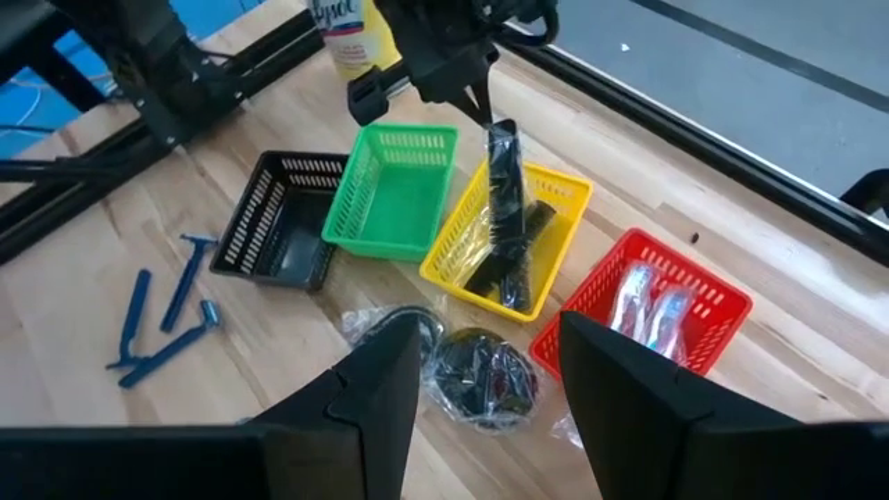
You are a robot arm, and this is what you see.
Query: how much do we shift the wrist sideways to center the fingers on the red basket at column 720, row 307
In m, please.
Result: right 0.215
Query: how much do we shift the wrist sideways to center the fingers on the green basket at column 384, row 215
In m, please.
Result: left 0.089
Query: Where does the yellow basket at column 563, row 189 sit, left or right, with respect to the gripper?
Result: right
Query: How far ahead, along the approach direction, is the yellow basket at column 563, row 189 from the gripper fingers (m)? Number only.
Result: 0.344
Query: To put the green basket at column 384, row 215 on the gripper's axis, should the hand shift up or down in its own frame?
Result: down
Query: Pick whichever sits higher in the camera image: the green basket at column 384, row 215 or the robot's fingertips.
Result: the green basket at column 384, row 215
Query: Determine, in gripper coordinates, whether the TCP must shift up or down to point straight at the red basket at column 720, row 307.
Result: down
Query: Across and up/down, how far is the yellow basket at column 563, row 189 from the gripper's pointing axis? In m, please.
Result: right 0.098, down 0.044
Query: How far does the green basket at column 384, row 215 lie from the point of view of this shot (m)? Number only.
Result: 0.512
